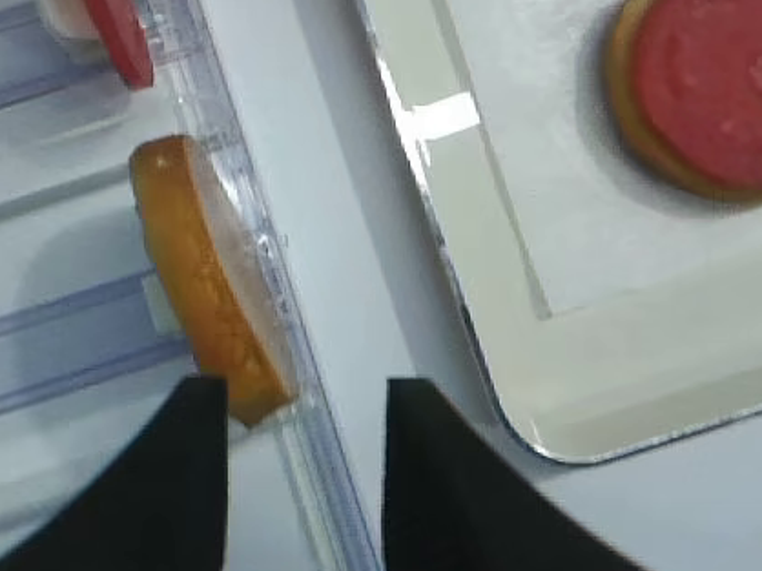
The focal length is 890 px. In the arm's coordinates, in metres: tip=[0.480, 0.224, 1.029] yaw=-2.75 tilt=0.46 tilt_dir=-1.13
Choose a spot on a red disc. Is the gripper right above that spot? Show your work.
Red disc: pixel (759, 84)
Spot straight below the gripper: (316, 357)
Offset right in the picture ≈ 0.153 m
Offset up in the picture ≈ 0.094 m
Picture right, in the arm's axes = (cos(yaw), sin(yaw)) = (cos(-2.75), sin(-2.75)) = (-0.924, -0.382)
Picture up, in the arm's axes = (-sin(yaw), cos(yaw)) = (0.382, -0.924)
Move = offset right × picture right + offset up × picture up = 0.153 × (-0.924, -0.382) + 0.094 × (0.382, -0.924) = (-0.105, -0.145) m
New position = tip + move = (0.480, 0.224) + (-0.105, -0.145) = (0.375, 0.079) m
Distance to move = √((-0.105)² + (-0.145)²) = 0.179 m
Lined up (within 0.02 m)? 0.179 ≥ 0.02, so no
